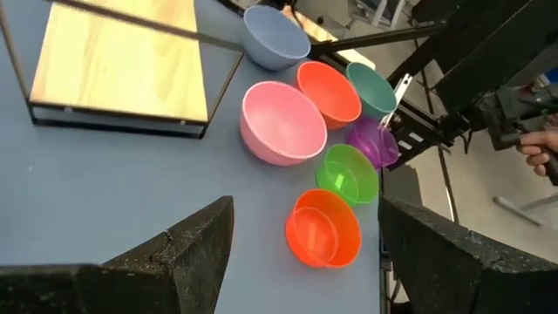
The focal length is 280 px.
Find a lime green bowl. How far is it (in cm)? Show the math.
Position in the image: (345, 174)
Edges: (325, 160), (378, 191)
Size in pixels = √((378 - 325)² + (191 - 160)²) = 61 px
Actual size ≈ 11.2 cm
Depth = focal length × actual size / size in pixels = 280 × 11.2 / 61 = 51.4 cm
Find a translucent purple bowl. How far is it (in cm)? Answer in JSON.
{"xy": [372, 139], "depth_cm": 65.0}
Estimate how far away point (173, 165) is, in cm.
38.3
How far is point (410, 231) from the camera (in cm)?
8.4
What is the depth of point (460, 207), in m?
2.406
